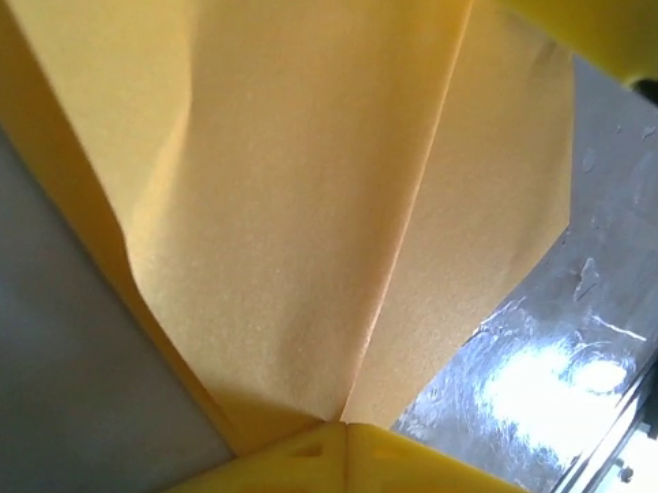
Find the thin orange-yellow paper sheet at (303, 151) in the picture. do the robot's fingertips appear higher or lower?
lower
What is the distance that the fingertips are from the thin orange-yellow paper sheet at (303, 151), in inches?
2.1 inches
